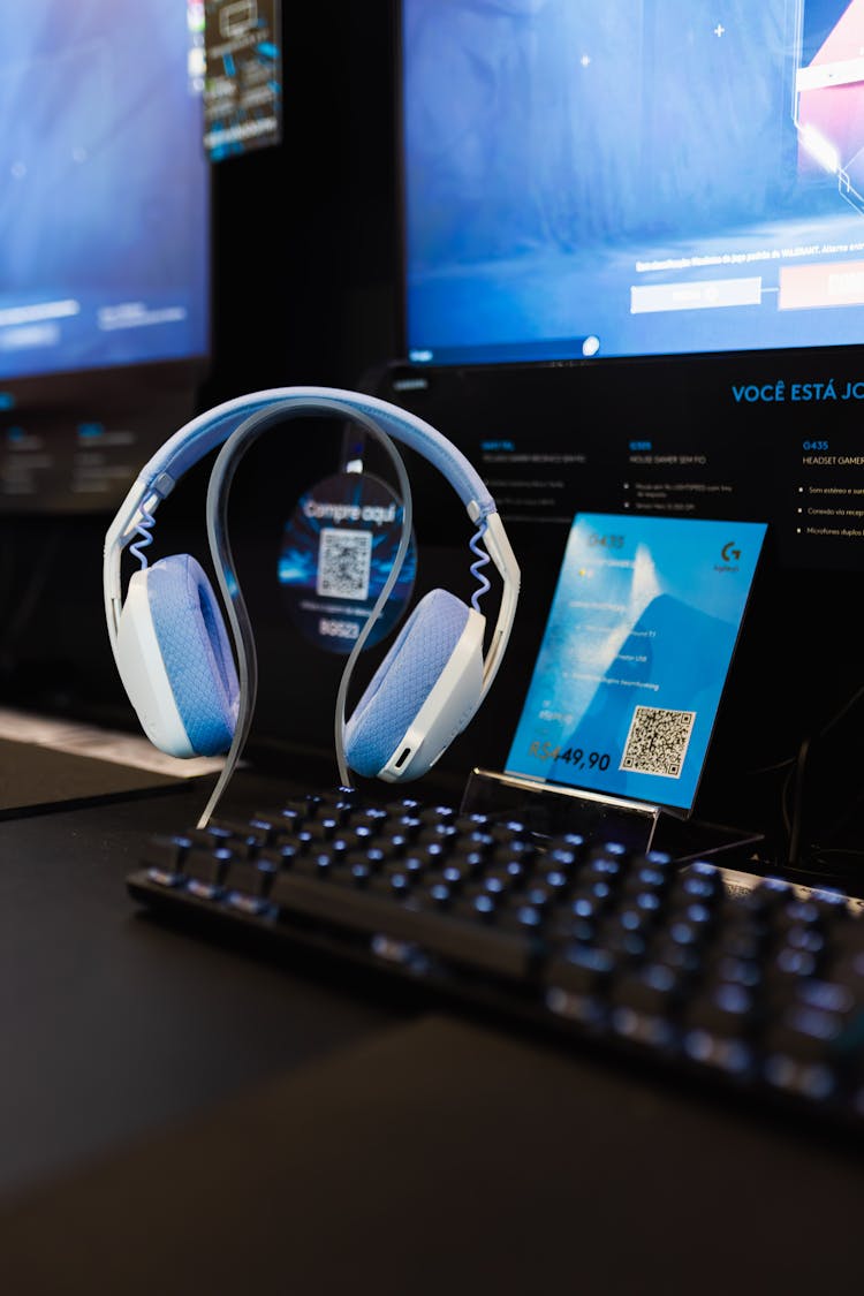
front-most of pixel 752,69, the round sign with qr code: pixel 752,69
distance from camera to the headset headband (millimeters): 882
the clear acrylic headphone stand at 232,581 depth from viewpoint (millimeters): 895
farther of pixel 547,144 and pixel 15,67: pixel 15,67
